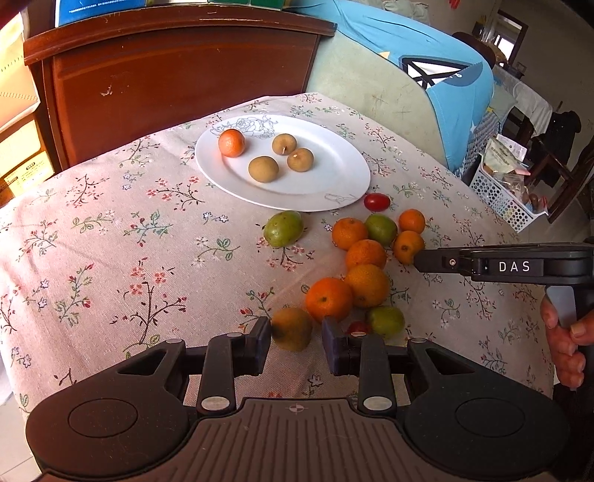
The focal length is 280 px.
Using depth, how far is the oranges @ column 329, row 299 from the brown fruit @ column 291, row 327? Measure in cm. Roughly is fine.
About 3 centimeters

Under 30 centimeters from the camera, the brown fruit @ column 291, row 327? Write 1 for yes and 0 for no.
1

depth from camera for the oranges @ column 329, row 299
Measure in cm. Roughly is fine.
About 18 centimeters

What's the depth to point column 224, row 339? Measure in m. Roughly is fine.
About 0.10 meters

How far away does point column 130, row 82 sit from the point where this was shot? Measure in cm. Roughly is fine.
About 23 centimeters

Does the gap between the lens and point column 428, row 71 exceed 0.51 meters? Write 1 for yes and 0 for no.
0

